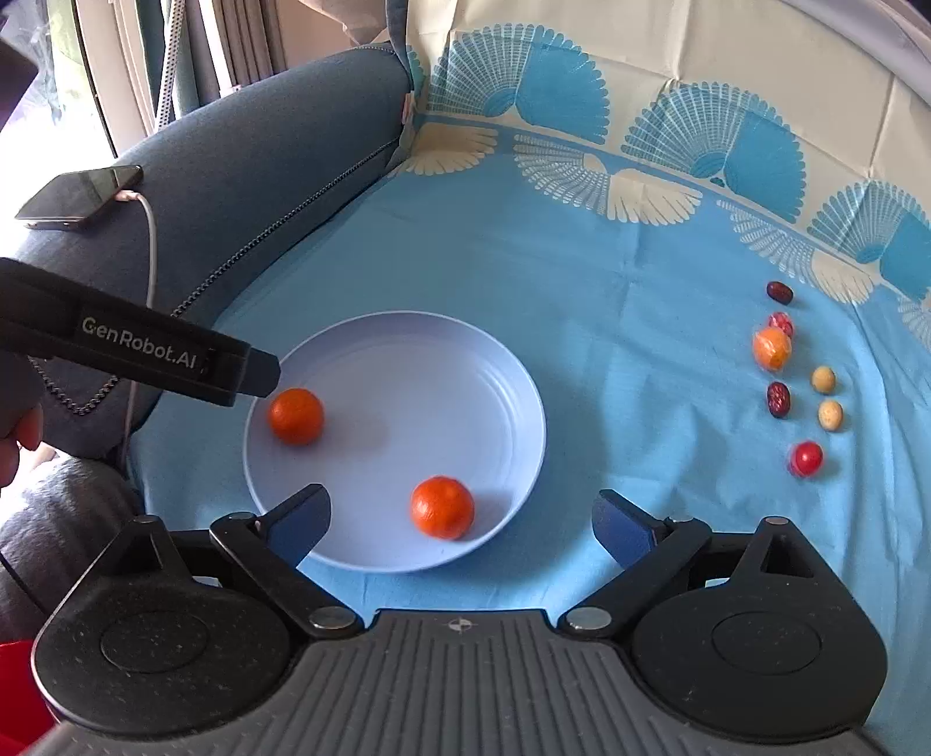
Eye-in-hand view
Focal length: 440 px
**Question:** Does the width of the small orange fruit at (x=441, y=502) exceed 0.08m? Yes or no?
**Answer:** no

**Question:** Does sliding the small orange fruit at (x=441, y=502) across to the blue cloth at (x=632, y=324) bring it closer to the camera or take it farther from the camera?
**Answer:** farther

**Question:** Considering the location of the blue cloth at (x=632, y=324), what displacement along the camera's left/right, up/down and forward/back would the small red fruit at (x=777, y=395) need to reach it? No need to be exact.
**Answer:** 0.11m to the left, 0.06m up, 0.07m forward

